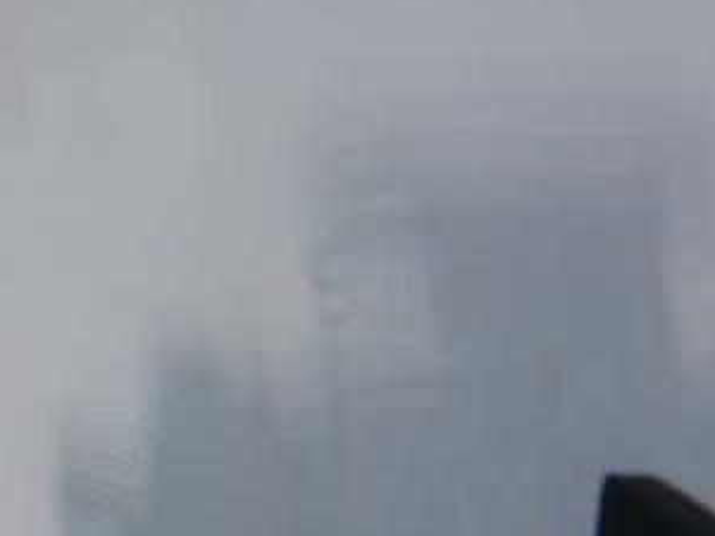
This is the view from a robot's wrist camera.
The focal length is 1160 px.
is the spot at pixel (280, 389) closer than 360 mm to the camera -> Yes
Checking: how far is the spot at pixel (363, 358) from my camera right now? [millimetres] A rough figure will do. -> 239
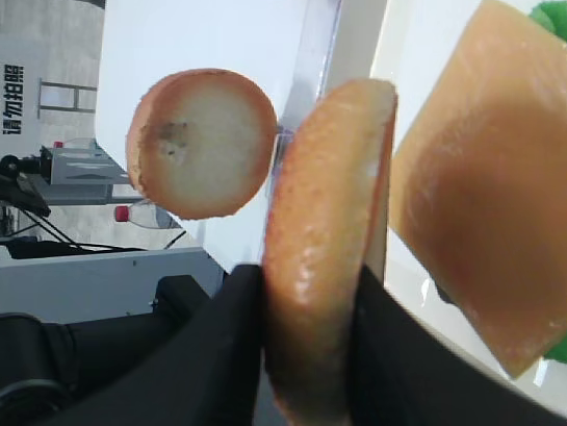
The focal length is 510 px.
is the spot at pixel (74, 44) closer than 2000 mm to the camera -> No
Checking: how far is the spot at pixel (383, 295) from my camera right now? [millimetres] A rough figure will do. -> 101
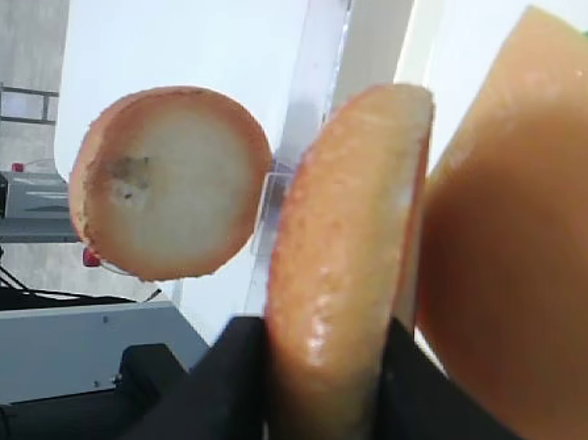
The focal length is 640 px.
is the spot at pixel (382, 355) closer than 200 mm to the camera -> Yes
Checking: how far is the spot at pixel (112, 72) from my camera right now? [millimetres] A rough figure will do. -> 530
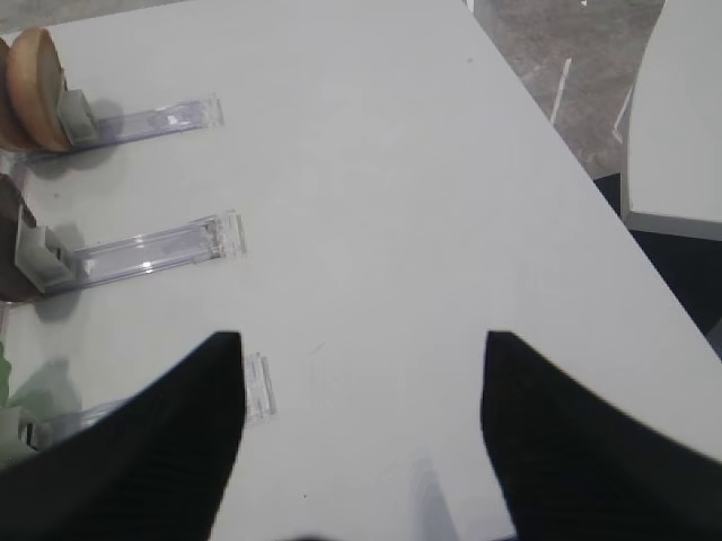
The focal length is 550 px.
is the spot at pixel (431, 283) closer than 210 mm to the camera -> No
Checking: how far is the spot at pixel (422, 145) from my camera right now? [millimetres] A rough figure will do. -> 458
